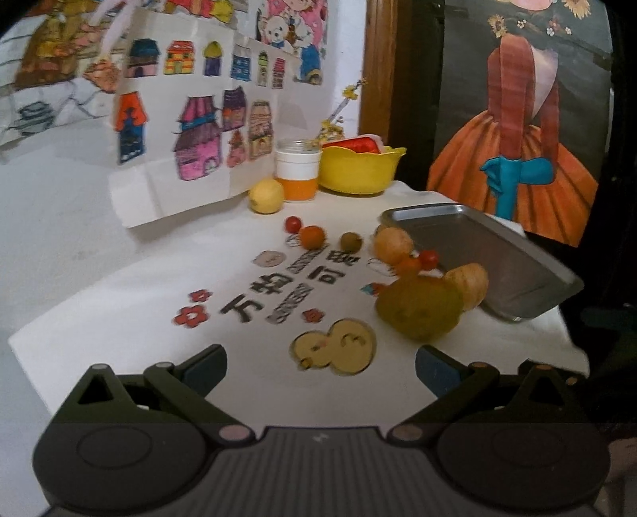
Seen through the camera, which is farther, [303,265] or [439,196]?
[439,196]

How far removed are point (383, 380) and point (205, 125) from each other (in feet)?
1.163

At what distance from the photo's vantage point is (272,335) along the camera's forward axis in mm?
226

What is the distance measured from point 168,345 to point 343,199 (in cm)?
43.1

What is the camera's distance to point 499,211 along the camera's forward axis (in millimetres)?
802

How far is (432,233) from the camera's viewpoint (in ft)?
1.408

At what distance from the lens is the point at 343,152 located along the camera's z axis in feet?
1.604

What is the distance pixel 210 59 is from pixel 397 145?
23.34 inches

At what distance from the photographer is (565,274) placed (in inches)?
12.35

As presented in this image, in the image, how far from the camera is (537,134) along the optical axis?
2.079 feet

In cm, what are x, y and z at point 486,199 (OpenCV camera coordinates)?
(52.2, -24.0, 80.5)

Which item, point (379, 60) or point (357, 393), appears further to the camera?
point (379, 60)

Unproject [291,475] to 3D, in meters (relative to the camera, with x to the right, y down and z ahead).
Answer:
(-0.005, 0.035, 0.043)

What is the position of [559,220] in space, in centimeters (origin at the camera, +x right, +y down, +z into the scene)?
(77.8, -18.2, 71.8)

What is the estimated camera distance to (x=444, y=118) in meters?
0.739

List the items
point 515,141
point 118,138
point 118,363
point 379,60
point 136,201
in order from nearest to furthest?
point 118,363, point 118,138, point 136,201, point 379,60, point 515,141

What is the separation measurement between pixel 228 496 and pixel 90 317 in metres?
0.261

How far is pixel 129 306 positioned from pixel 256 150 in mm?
323

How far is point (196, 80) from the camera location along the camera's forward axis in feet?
0.919

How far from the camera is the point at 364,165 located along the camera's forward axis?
0.510m

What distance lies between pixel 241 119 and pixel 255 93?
0.057 m

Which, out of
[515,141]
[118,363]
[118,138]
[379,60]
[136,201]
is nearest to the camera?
[118,363]

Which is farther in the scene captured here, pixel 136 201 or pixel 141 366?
pixel 136 201
